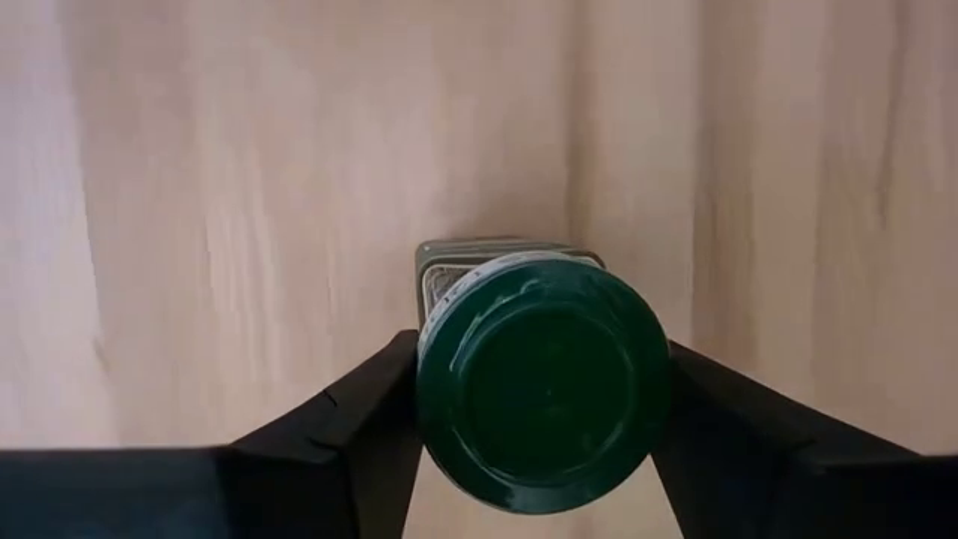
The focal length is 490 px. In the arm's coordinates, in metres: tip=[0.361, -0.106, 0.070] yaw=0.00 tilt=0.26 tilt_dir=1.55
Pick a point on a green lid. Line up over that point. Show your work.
Green lid: at (542, 397)
Spot straight below the gripper: (527, 358)
Gap right in the image ≈ 0.000 m
Gap up in the image ≈ 0.001 m
Image right, in the arm's axes = (cos(yaw), sin(yaw)) = (cos(0.00), sin(0.00)) = (1.000, 0.000)
Image up, in the arm's axes = (-sin(yaw), cos(yaw)) = (0.000, 1.000)
Move = gap right × image right + gap up × image up = 0.000 × (1.000, 0.000) + 0.001 × (0.000, 1.000) = (0.000, 0.001) m
Goal = tip + move = (0.361, -0.106) + (0.000, 0.001) = (0.361, -0.105) m
Length of the move = √(0.000² + 0.001²) = 0.001 m
Lined up already (within 0.02 m)? 0.001 < 0.02, so yes
